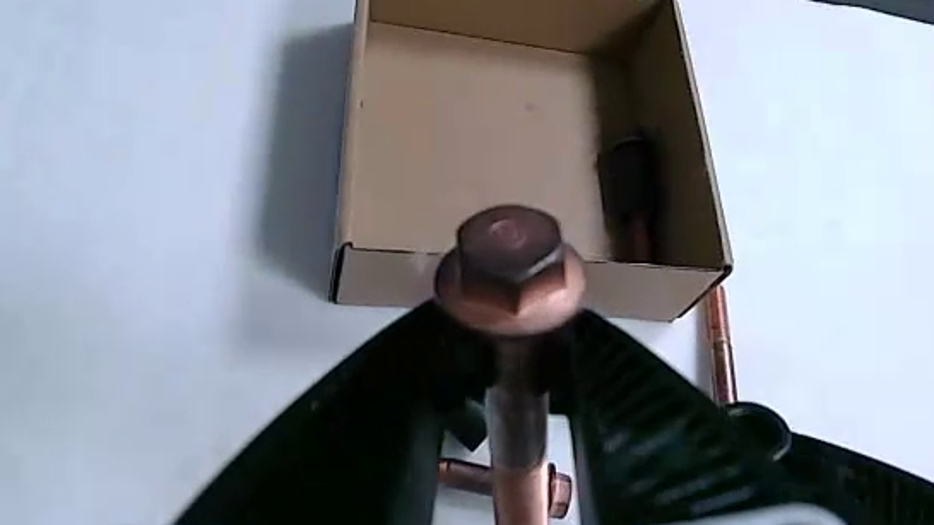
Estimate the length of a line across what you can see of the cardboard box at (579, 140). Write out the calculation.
Actual size ≈ 15.5 cm
Edge pixels: (344, 121), (710, 151)
Apparent size = √((710 − 344)² + (151 − 121)²) = 367 px
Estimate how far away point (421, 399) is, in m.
0.101
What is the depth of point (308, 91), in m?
0.357
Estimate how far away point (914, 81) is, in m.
0.491
